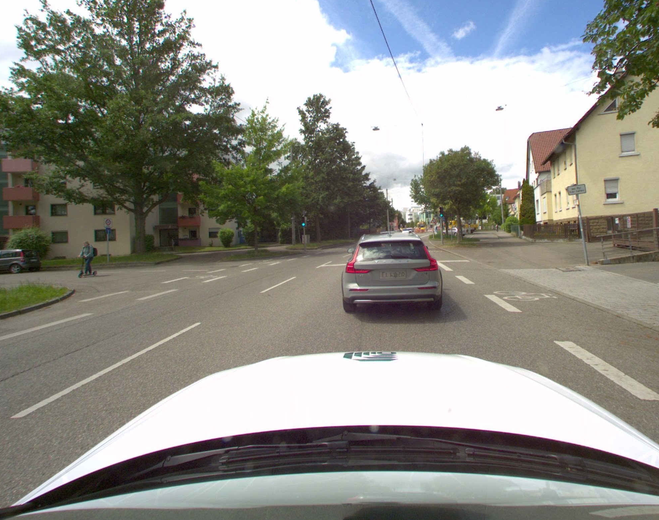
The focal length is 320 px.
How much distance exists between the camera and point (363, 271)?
5428 mm

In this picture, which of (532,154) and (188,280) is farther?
(532,154)

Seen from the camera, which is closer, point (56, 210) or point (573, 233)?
point (573, 233)

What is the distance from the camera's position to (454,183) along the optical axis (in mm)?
21610

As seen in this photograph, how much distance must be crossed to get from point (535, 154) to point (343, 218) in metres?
31.3

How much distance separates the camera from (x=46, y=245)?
3334cm

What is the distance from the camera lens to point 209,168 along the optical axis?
27.6 m

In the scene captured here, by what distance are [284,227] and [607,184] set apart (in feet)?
115

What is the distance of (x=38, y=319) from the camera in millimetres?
7970

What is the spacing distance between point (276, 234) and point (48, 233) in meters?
27.2

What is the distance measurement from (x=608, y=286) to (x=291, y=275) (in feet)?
33.3

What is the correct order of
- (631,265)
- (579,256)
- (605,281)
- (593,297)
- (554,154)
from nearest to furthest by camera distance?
(593,297), (605,281), (631,265), (579,256), (554,154)

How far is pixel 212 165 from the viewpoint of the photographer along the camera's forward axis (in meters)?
24.4

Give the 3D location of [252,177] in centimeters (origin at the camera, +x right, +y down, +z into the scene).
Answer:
(-517, -564, 2256)

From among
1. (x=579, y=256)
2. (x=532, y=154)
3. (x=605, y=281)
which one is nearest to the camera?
(x=605, y=281)

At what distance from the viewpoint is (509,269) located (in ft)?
35.7

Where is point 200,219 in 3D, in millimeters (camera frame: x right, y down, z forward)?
(-15746, -5201, 42156)

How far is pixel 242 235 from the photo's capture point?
1777 inches

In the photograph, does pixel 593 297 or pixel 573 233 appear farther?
pixel 573 233

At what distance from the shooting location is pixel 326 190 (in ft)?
112

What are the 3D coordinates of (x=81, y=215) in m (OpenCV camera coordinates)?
(-24.67, -4.61, 35.43)

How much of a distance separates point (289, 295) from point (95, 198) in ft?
93.4

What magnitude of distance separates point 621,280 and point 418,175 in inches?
1309
